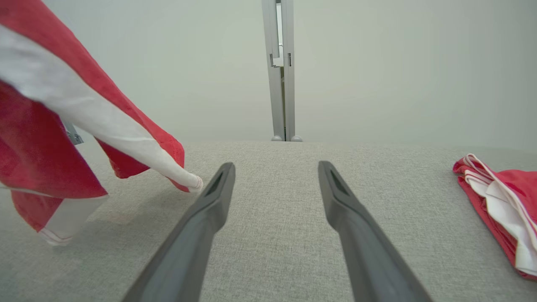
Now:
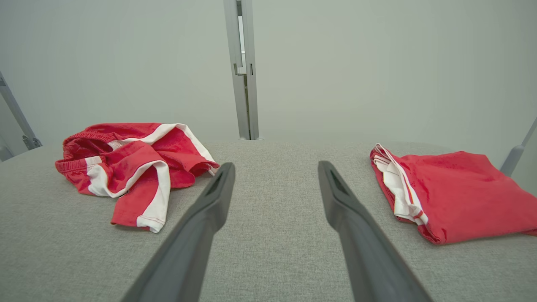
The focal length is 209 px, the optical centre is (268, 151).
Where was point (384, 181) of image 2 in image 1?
[489, 211]
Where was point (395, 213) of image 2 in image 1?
[519, 266]
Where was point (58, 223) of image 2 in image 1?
[72, 243]
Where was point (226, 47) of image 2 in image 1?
[262, 35]
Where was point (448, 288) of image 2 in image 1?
out of view
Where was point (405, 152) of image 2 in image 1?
[498, 164]
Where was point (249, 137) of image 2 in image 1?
[284, 135]
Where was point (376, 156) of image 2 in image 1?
[468, 171]
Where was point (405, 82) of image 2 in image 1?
[480, 71]
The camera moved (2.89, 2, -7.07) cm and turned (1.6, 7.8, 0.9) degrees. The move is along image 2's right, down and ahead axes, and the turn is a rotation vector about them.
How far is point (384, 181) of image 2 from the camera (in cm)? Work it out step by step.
In image 1: (489, 211)
Lens distortion: too large to triangulate
Estimated depth ≈ 29.6 cm
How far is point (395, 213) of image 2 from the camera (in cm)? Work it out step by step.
In image 1: (519, 266)
Lens distortion: too large to triangulate
Estimated depth ≈ 24.9 cm
